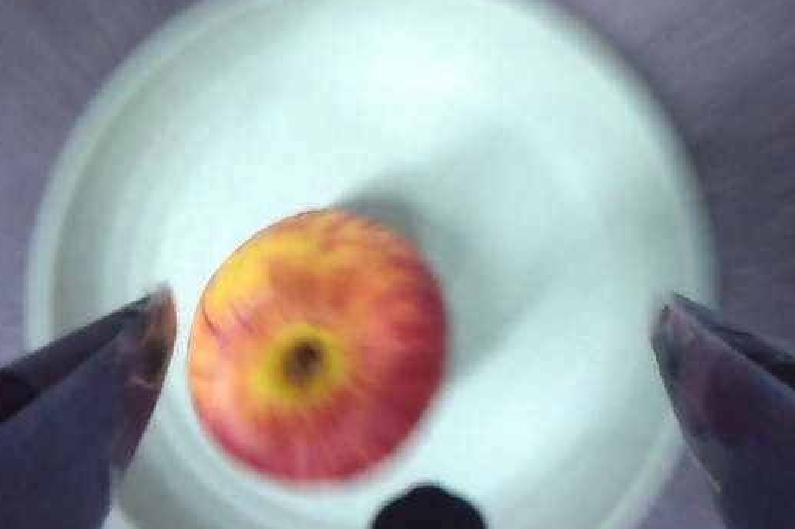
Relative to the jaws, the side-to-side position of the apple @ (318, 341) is 2 centimetres left.
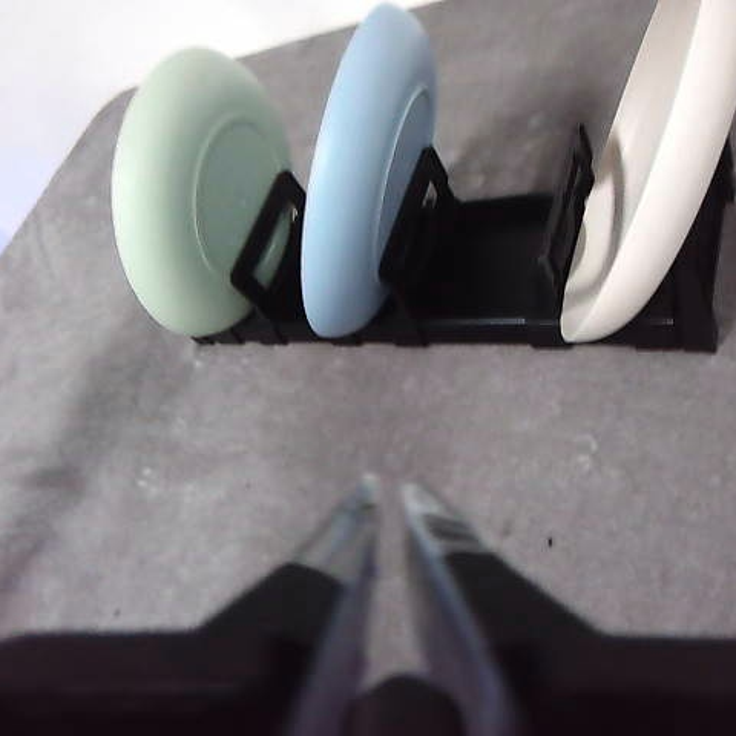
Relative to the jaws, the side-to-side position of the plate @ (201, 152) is 12 centimetres left.
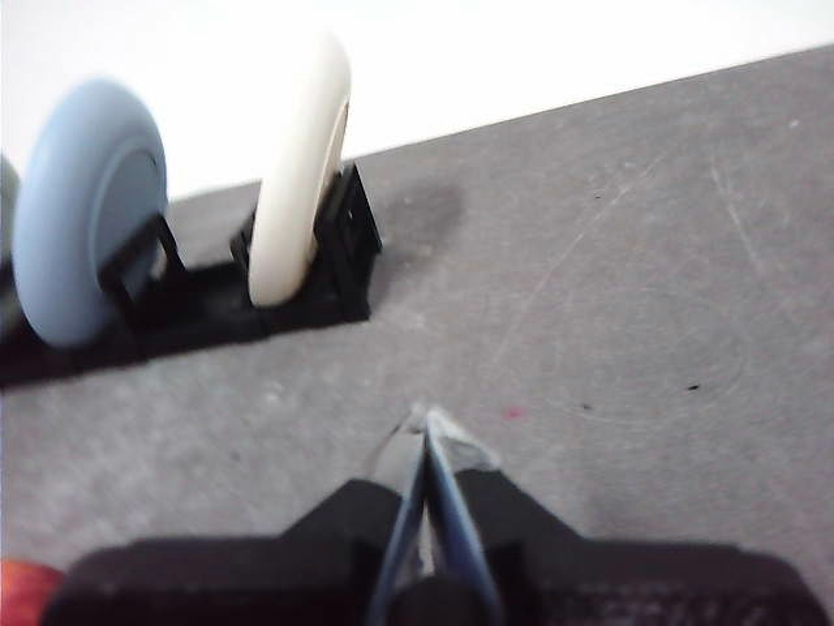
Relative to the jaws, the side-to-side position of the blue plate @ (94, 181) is 21 centimetres left.
